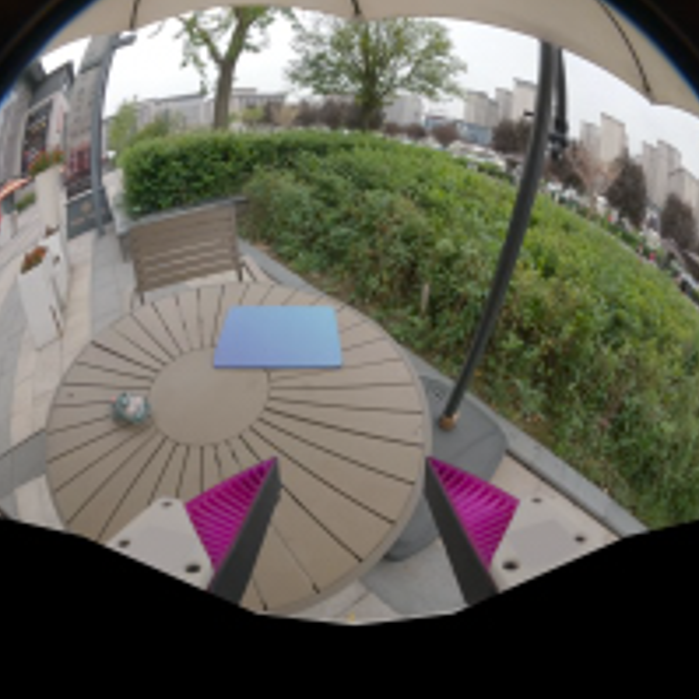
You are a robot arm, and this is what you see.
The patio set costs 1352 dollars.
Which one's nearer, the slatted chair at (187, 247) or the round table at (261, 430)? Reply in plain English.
The round table is the nearer one.
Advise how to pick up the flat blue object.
Grip it gently by an edge and keep it level while lifting.
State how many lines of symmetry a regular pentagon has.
A regular pentagon has five lines of symmetry.
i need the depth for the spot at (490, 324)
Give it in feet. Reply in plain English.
Maybe 3.0 feet.
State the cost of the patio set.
1352 dollars
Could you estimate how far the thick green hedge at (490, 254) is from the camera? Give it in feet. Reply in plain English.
4.9 feet from the camera.
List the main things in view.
Table, flat blue object, chair, hedge, umbrella, trees, buildings
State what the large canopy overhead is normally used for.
It is used to give shade and shelter from sun or light rain.
